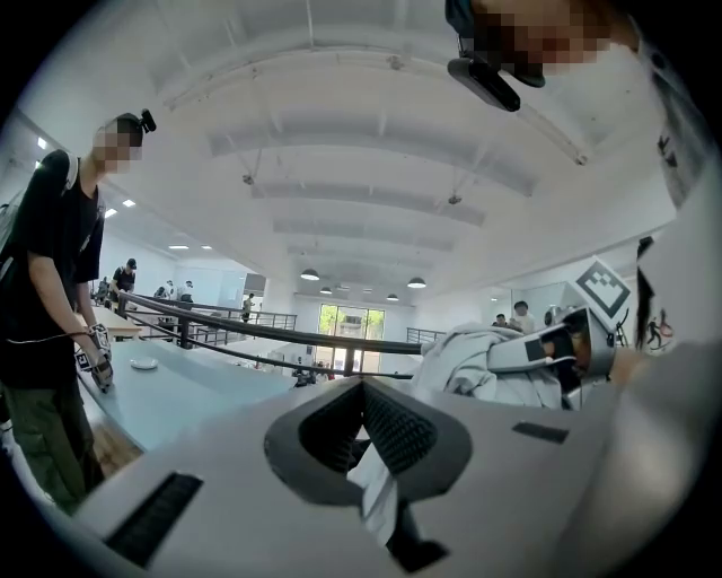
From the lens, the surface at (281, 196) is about 11.7 ft away.
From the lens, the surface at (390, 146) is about 7.3 ft away.
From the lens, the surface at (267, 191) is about 11.1 ft away.
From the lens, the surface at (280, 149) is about 7.6 ft away.
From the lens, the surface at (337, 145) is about 7.5 ft away.
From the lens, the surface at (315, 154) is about 8.2 ft away.
